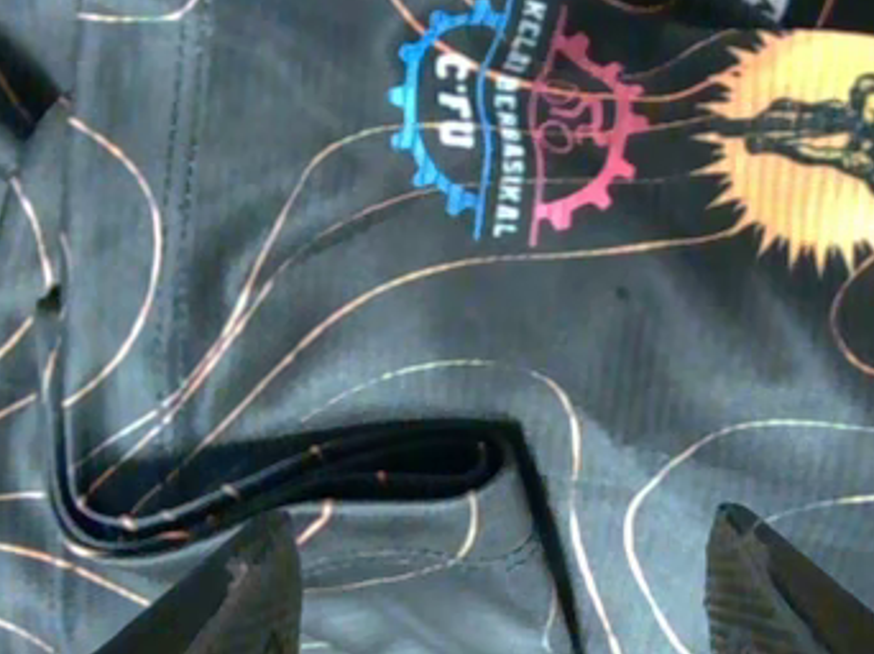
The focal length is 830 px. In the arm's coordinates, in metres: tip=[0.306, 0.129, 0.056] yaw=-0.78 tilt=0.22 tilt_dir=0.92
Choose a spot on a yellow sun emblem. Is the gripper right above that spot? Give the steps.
Yellow sun emblem: at (844, 123)
Going straight down, the gripper lands at: (506, 433)
Error right in the image ≈ 0.048 m
Error up in the image ≈ 0.050 m
Image right, in the arm's axes = (cos(yaw), sin(yaw)) = (cos(-0.78), sin(-0.78)) = (0.711, -0.703)
Image up, in the arm's axes = (-sin(yaw), cos(yaw)) = (0.703, 0.711)
Move = error right · image right + error up · image up = 0.048 · (0.711, -0.703) + 0.050 · (0.703, 0.711) = (0.069, 0.002) m
New position = tip + move = (0.306, 0.129) + (0.069, 0.002) = (0.375, 0.131) m
Distance to move = √(0.069² + 0.002²) = 0.069 m
Lined up (within 0.02 m)? 0.069 ≥ 0.02, so no
